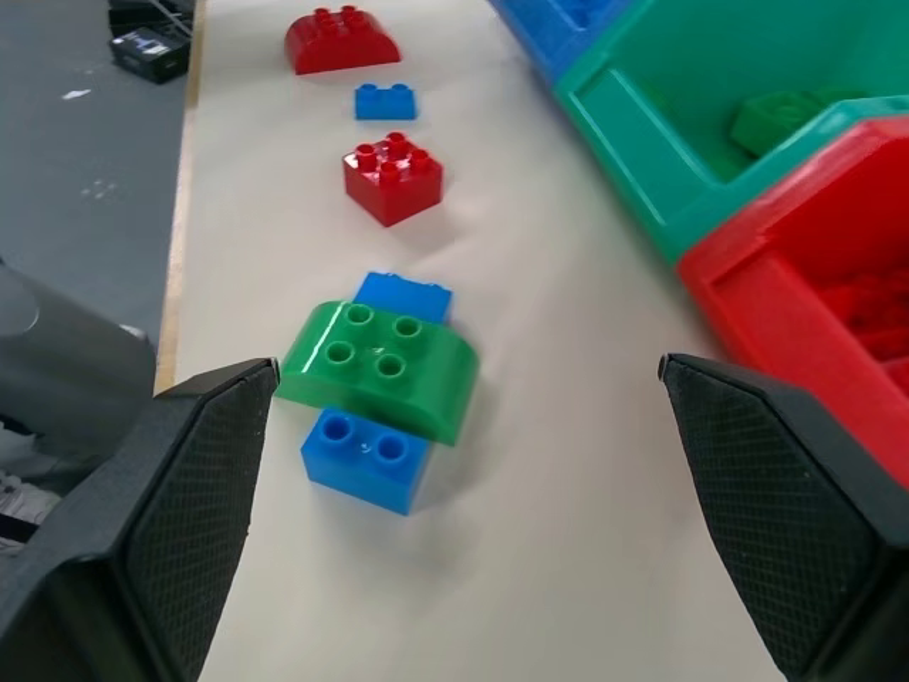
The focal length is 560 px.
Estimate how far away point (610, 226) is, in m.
0.246
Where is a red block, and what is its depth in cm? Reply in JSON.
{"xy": [392, 178], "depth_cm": 23.3}
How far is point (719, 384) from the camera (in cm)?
8.5
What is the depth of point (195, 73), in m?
0.312
